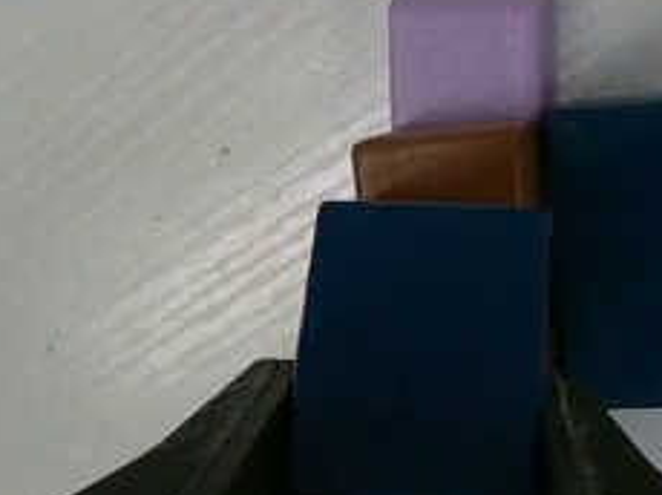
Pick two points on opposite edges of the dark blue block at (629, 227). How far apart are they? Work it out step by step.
Real size ≈ 5.9 cm
Opposite edges: (623, 103), (639, 408)
Size in the image = √((639 - 623)² + (408 - 103)²) = 305 px
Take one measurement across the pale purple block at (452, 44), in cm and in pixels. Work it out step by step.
Real size ≈ 3.2 cm
Opposite edges: (390, 44), (554, 44)
Size in the image = 554 - 390 = 164 px
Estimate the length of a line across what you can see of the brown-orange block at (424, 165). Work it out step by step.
Real size ≈ 3.1 cm
Opposite edges: (355, 165), (539, 165)
Size in the image = 539 - 355 = 184 px
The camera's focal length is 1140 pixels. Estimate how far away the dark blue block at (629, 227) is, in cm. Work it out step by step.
Depth = focal length · real size / size in the image = 1140 · 5.9 / 305 = 22.1 cm
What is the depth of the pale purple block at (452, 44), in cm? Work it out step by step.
Depth = focal length · real size / size in the image = 1140 · 3.2 / 164 = 22.2 cm
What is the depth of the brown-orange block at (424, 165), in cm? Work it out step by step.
Depth = focal length · real size / size in the image = 1140 · 3.1 / 184 = 19.2 cm
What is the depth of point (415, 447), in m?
0.13
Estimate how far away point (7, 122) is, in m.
0.26
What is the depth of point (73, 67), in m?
0.25
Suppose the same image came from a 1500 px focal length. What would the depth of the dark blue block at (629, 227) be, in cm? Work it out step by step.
Depth = focal length · real size / size in the image = 1500 · 5.9 / 305 = 29.0 cm
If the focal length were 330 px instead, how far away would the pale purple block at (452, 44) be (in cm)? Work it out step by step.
Depth = focal length · real size / size in the image = 330 · 3.2 / 164 = 6.4 cm
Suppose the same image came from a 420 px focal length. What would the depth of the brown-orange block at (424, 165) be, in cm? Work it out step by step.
Depth = focal length · real size / size in the image = 420 · 3.1 / 184 = 7.1 cm
